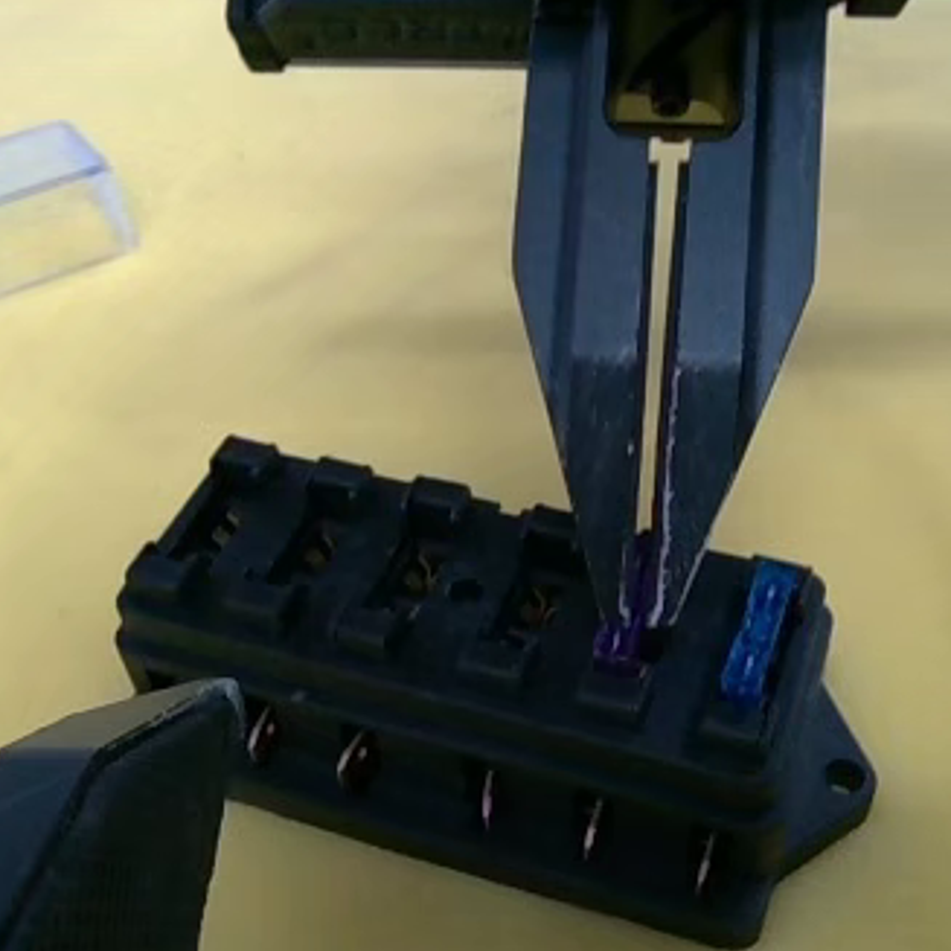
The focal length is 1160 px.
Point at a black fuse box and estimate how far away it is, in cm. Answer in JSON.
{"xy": [402, 629], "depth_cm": 14.7}
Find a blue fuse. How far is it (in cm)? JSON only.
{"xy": [772, 586], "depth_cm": 14.2}
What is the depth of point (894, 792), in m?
0.157
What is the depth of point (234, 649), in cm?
15.0
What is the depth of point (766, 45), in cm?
13.6
